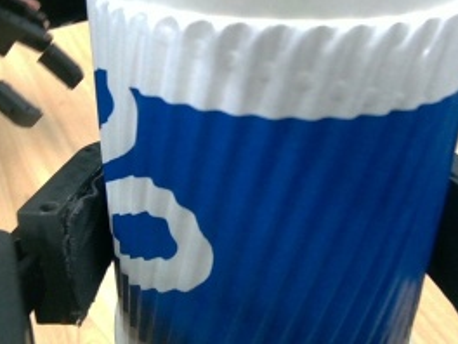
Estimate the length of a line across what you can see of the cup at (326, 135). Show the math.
Real size ≈ 5.8 cm
Opposite edges: (101, 135), (457, 135)
Size in pixels = 457 − 101 = 356 px
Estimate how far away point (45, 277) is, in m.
0.066
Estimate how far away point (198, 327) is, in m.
0.064
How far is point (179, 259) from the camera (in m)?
0.060
